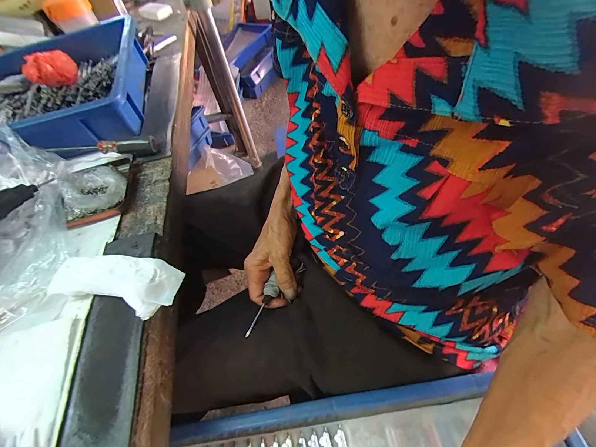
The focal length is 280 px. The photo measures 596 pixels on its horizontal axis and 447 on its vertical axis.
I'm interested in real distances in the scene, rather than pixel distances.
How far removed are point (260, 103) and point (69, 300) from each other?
1643 mm

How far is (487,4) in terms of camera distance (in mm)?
107

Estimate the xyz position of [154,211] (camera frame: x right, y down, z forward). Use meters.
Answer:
(-0.179, -0.015, 0.353)

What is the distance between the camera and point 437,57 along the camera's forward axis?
0.13 meters

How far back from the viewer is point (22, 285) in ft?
0.95

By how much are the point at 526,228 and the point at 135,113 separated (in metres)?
0.50

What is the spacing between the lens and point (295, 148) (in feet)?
1.03

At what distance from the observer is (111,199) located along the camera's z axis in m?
0.35

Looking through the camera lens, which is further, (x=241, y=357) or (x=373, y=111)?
(x=241, y=357)

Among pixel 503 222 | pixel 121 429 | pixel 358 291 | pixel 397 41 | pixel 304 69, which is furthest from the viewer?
pixel 358 291

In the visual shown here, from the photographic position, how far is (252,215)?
1.381 feet

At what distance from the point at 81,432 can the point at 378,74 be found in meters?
0.33

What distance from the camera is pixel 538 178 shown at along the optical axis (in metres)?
0.16

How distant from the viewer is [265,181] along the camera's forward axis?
433 millimetres

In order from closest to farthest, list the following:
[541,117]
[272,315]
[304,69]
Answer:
[541,117], [304,69], [272,315]

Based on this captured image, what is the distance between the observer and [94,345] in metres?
0.25

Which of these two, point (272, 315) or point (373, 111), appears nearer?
point (373, 111)

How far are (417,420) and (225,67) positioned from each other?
0.94 m

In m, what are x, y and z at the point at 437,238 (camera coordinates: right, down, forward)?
(0.106, 0.012, 0.216)

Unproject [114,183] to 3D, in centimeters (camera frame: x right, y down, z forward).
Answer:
(-23.6, -5.2, 36.3)

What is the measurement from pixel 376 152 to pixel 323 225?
0.10 m

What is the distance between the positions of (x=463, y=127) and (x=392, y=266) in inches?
4.90

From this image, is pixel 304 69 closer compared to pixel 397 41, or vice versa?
pixel 397 41
